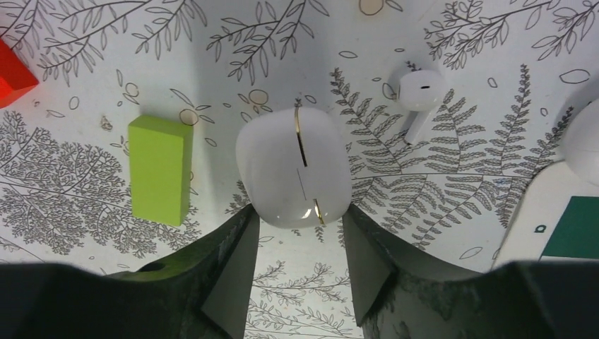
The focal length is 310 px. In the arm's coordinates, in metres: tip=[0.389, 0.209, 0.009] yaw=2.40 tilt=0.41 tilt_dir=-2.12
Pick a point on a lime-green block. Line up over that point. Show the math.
Lime-green block: pixel (160, 169)
Spot straight below the gripper: (300, 210)
Offset right in the image ≈ -0.062 m
Offset up in the image ≈ 0.025 m
Image right, in the arm's axes = (cos(yaw), sin(yaw)) = (cos(2.40), sin(2.40)) = (-0.737, 0.675)
Image up, in the arm's axes = (-sin(yaw), cos(yaw)) = (-0.675, -0.737)
Move = offset right · image right + offset up · image up = -0.062 · (-0.737, 0.675) + 0.025 · (-0.675, -0.737) = (0.029, -0.060) m
Target = tip + move = (0.389, 0.209) + (0.029, -0.060) = (0.418, 0.149) m
Distance to move = √(0.029² + (-0.060)²) = 0.067 m
Already lined up (within 0.02 m)? 0.067 ≥ 0.02, so no
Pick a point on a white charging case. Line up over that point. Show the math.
White charging case: pixel (294, 167)
Spot straight below the gripper: (300, 210)
Offset right in the image ≈ -0.001 m
Offset up in the image ≈ 0.032 m
Image right, in the arm's axes = (cos(yaw), sin(yaw)) = (cos(2.40), sin(2.40)) = (-0.737, 0.675)
Image up, in the arm's axes = (-sin(yaw), cos(yaw)) = (-0.675, -0.737)
Move = offset right · image right + offset up · image up = -0.001 · (-0.737, 0.675) + 0.032 · (-0.675, -0.737) = (-0.021, -0.024) m
Target = tip + move = (0.389, 0.209) + (-0.021, -0.024) = (0.368, 0.185) m
Distance to move = √((-0.021)² + (-0.024)²) = 0.032 m
Already lined up (within 0.02 m)? 0.032 ≥ 0.02, so no
